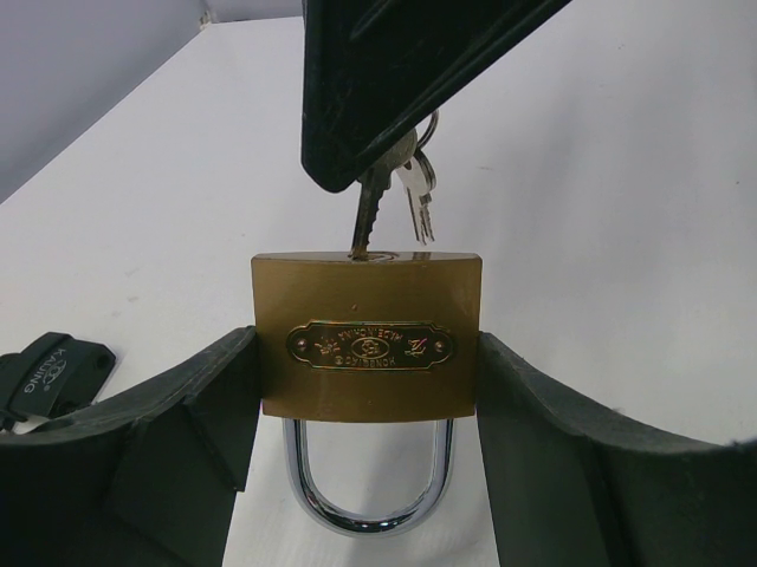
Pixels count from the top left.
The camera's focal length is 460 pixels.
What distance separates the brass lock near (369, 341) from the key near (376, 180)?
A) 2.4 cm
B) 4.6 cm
B
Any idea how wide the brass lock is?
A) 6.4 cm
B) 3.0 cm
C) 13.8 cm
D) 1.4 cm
A
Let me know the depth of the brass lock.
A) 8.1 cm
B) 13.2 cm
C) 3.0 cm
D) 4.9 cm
B
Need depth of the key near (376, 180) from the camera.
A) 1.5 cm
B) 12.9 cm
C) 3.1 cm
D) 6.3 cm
B
